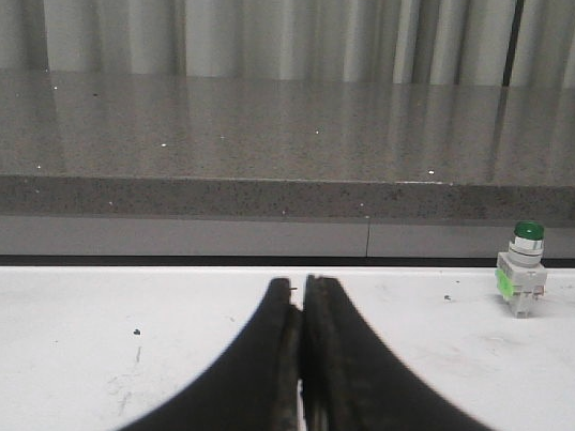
what depth is the spot at (148, 241) at
Answer: That's 54 cm.
How far away from the viewer does the spot at (365, 314) sit?
Answer: Approximately 47 cm.
Estimate the distance between the camera and the spot at (423, 157).
Answer: 59 cm.
Pick the nearer of the spot at (155, 374) and the spot at (263, 49).
Answer: Going with the spot at (155, 374).
Let me check the distance from the spot at (519, 391) to the spot at (263, 49).
Answer: I'd say 89 cm.
Estimate depth: the spot at (519, 391).
Answer: 38 cm, roughly.
